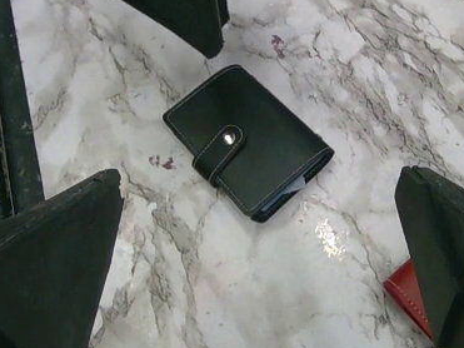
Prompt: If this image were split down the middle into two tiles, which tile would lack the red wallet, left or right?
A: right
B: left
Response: B: left

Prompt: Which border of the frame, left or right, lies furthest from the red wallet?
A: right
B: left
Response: B: left

